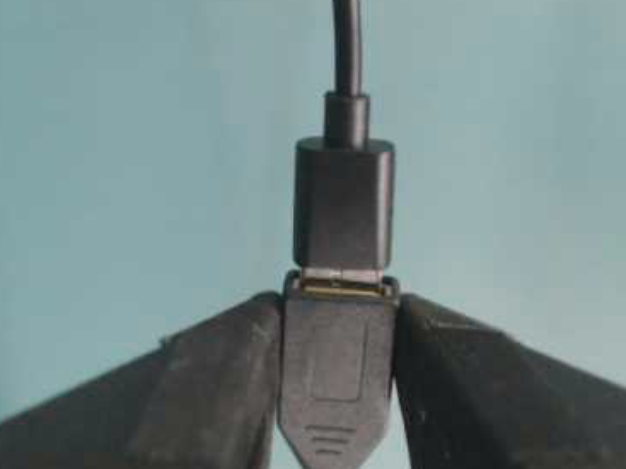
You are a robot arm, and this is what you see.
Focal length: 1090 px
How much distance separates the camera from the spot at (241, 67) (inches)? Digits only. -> 10.1
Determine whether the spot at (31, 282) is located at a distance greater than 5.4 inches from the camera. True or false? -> true
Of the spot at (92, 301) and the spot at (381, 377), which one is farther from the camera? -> spot at (92, 301)
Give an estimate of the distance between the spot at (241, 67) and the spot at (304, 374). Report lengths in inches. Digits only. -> 4.7
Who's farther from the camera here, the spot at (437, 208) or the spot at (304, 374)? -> spot at (437, 208)
